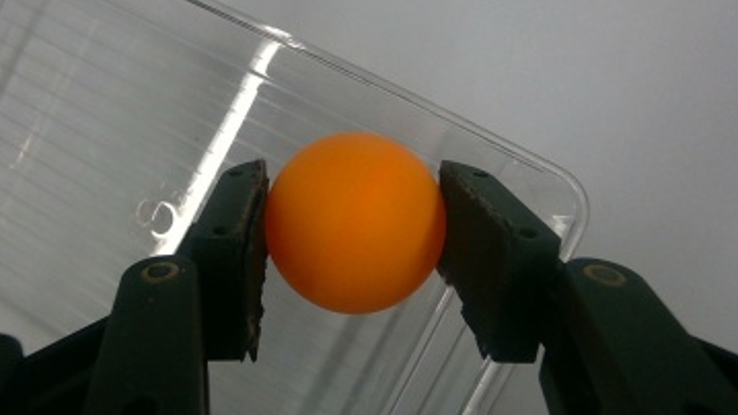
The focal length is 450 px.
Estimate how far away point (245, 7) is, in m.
0.203
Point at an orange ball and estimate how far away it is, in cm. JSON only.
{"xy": [354, 206], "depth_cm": 7.7}
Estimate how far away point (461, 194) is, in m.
0.083
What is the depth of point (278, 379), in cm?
19.5
